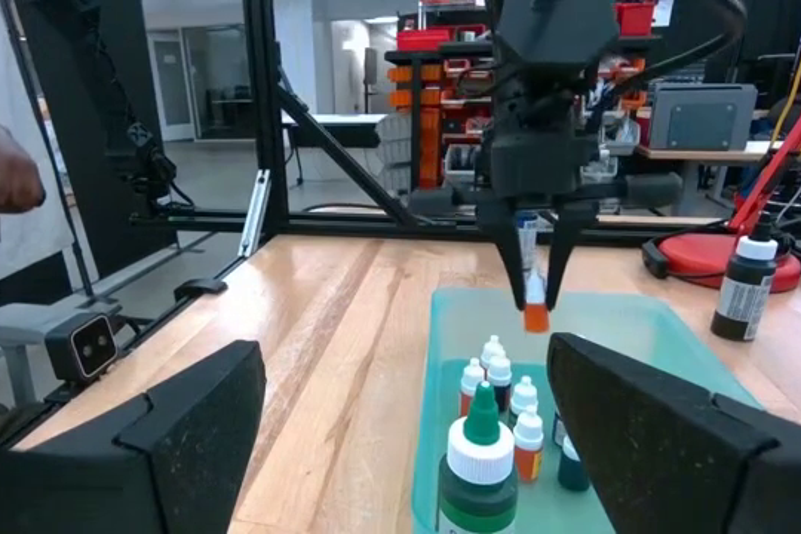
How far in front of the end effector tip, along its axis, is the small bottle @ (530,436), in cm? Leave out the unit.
13.9
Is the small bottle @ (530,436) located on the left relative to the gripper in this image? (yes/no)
No.
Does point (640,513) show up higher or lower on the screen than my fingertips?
Lower.
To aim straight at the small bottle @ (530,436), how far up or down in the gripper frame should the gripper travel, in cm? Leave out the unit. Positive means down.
14.0
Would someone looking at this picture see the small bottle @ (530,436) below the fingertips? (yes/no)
Yes.
